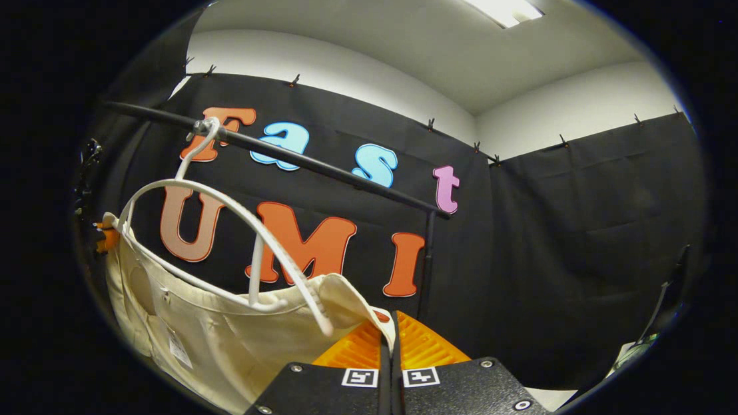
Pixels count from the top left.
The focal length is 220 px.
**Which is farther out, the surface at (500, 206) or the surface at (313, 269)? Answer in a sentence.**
Of the surface at (500, 206) and the surface at (313, 269), the more distant from the viewpoint is the surface at (500, 206).

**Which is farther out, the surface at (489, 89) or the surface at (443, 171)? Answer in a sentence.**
Of the surface at (489, 89) and the surface at (443, 171), the more distant from the viewpoint is the surface at (489, 89).

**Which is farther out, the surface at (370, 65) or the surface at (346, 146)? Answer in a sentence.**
Of the surface at (370, 65) and the surface at (346, 146), the more distant from the viewpoint is the surface at (370, 65).

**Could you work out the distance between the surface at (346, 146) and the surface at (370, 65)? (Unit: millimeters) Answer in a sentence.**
Taking depth into account, the surface at (346, 146) and the surface at (370, 65) are 1608mm apart.

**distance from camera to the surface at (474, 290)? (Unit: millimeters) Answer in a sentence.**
The camera sees the surface at (474, 290) at a depth of 991mm.

